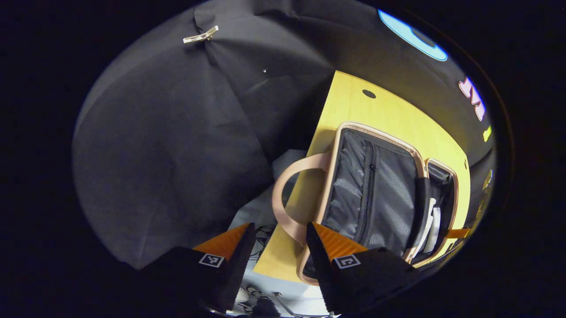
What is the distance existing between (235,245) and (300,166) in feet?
0.547

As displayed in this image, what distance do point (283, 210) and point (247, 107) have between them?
410 millimetres

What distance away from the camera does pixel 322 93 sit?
0.576m

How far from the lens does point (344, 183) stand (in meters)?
0.209

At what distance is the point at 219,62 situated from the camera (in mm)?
265

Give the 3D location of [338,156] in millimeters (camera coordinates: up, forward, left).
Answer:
(10, 213, -81)

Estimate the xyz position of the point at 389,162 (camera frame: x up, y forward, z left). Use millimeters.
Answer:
(-2, 224, -199)

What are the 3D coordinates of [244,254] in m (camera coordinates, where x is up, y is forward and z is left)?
(-0.082, 0.087, 0.033)

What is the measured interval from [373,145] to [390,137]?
44mm

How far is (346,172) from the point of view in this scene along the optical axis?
21.7 centimetres

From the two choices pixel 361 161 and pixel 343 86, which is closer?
pixel 361 161

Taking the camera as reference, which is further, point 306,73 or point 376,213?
point 306,73

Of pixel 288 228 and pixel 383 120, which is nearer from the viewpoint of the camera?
pixel 288 228

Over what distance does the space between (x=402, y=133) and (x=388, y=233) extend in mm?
352

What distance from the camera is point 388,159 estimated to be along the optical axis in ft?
0.744

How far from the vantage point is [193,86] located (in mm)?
248

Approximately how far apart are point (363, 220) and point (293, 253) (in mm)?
131

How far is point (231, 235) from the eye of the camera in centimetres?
10.7

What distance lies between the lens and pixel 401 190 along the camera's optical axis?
0.202m

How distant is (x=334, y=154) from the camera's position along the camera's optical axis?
8.01 inches

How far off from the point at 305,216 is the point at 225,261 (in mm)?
180
